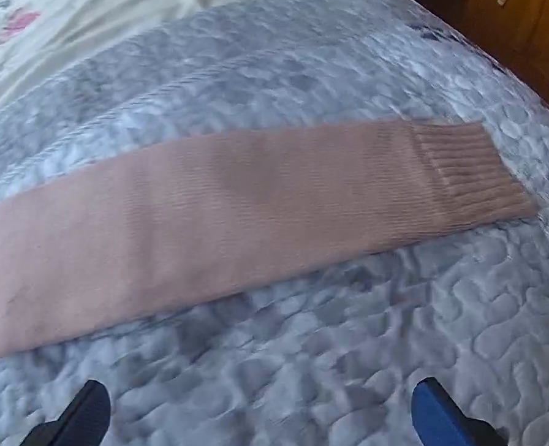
The distance from the camera to pixel 446,8 is one thousand two hundred forty-five millimetres.
The distance from the camera to pixel 461,55 is three hundred twenty-two millimetres.
The distance from the camera to pixel 238,376 is one hundred eighty-six millimetres.
The distance from the camera to pixel 465,78 is three hundred two millimetres.
The distance from the camera to pixel 38,21 is five hundred sixteen millimetres.
The distance from the camera to pixel 437,265 is two hundred nine millimetres.
The segment joining pixel 437,265 and pixel 465,78 has a length of two hundred four millimetres.
The image puts pixel 95,302 at a depth of two hundred thirteen millimetres.
